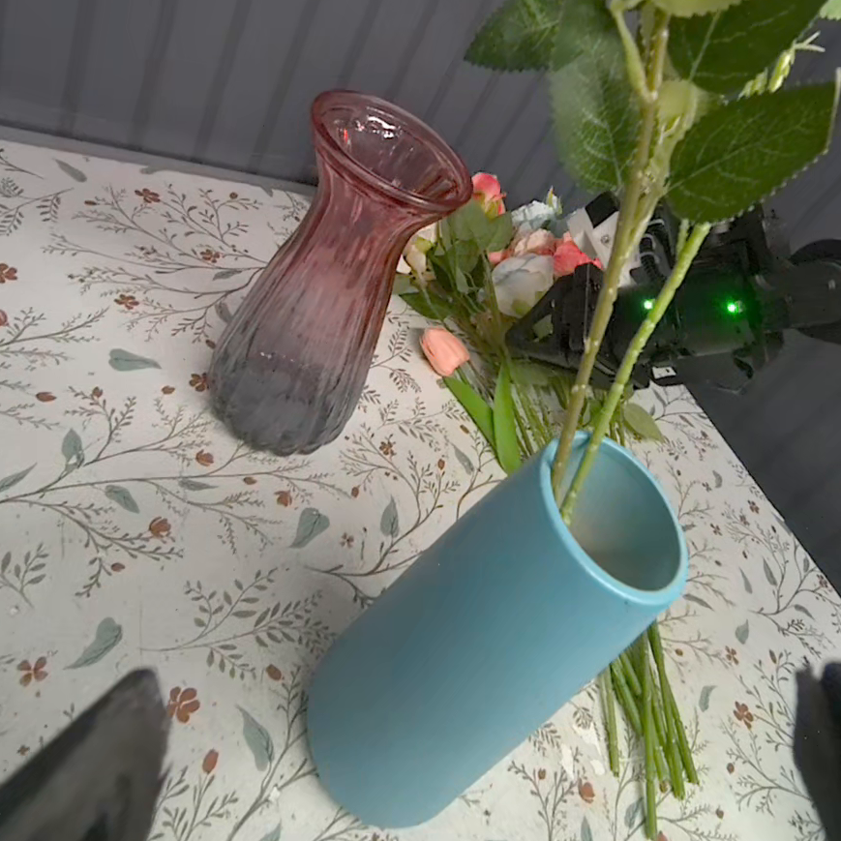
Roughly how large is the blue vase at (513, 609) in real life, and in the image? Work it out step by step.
Physical span: about 21.9 cm
Endpoints: (323, 784), (654, 481)
Span in pixels = sqrt((654 - 323)^2 + (784 - 481)^2) = 449 px
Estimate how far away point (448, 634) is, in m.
0.264
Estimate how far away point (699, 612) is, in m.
0.568
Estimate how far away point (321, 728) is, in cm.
32.8
